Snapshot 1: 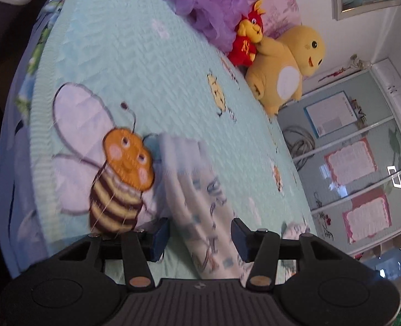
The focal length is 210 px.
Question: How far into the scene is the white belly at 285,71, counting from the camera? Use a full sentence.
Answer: Relative to the camera, the white belly at 285,71 sits at a depth of 95.3 centimeters.

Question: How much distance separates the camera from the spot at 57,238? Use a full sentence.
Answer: Seen from the camera, the spot at 57,238 lies at a depth of 8.3 centimeters.

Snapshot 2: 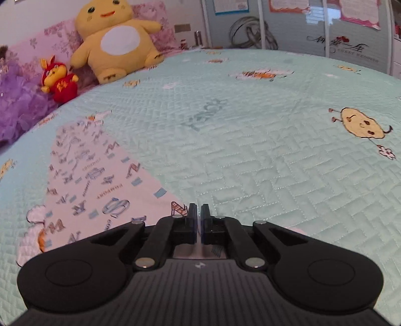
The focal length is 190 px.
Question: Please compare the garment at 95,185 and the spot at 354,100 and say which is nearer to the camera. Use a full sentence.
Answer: Looking at the garment at 95,185 and the spot at 354,100, what sits nearer the lens is the garment at 95,185.

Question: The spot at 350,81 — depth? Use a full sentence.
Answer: From where the picture was taken, the spot at 350,81 is about 39.0 centimeters away.

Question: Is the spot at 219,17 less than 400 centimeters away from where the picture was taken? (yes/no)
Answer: Yes

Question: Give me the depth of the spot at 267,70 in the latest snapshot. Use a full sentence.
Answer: The spot at 267,70 in the latest snapshot has a depth from the camera of 48.4 centimeters.

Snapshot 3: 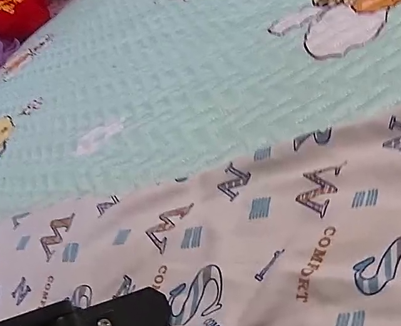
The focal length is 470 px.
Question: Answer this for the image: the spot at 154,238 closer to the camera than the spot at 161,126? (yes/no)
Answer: Yes

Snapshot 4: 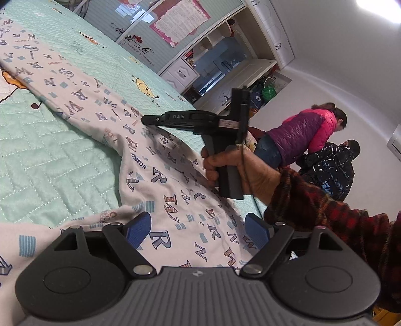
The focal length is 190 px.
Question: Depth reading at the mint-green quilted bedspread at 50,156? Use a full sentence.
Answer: The picture puts the mint-green quilted bedspread at 50,156 at a depth of 10.5 centimeters.

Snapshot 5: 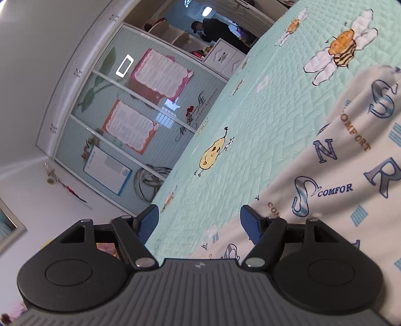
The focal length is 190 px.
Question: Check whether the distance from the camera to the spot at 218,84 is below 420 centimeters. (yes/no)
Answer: Yes

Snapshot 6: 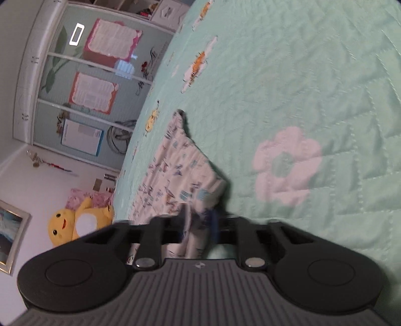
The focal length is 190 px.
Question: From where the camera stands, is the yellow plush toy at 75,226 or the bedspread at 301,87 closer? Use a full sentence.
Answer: Of the yellow plush toy at 75,226 and the bedspread at 301,87, the one in front from the camera's view is the bedspread.

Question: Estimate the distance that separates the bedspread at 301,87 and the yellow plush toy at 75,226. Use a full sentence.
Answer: The estimated distance from the yellow plush toy at 75,226 to the bedspread at 301,87 is 156.8 centimeters.

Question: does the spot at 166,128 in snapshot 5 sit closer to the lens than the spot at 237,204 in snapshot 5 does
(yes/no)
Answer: No

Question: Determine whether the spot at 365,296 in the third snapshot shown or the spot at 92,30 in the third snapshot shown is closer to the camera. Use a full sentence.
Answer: Between the spot at 365,296 in the third snapshot shown and the spot at 92,30 in the third snapshot shown, the one more in the foreground is the spot at 365,296 in the third snapshot shown.

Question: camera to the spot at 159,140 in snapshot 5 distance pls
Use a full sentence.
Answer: By my estimate, the spot at 159,140 in snapshot 5 is 206.7 centimeters from the camera.

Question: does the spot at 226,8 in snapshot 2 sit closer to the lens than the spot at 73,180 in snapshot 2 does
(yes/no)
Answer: No

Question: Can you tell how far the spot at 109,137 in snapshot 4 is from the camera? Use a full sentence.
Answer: The spot at 109,137 in snapshot 4 has a depth from the camera of 16.4 centimeters.

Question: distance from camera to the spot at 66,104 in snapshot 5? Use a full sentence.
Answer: The estimated depth of the spot at 66,104 in snapshot 5 from the camera is 184.4 centimeters.

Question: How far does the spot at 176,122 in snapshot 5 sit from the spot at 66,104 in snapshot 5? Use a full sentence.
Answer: The direct distance between the spot at 66,104 in snapshot 5 and the spot at 176,122 in snapshot 5 works out to 148.5 centimeters.

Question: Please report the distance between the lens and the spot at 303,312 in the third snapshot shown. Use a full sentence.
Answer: Seen from the camera, the spot at 303,312 in the third snapshot shown lies at a depth of 16.4 centimeters.

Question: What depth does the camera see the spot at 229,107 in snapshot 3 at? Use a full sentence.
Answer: The spot at 229,107 in snapshot 3 appears at a camera distance of 31.3 centimeters.

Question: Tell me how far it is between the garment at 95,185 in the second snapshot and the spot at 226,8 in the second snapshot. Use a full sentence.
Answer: The 3D distance between the garment at 95,185 in the second snapshot and the spot at 226,8 in the second snapshot comes to 217.9 centimeters.

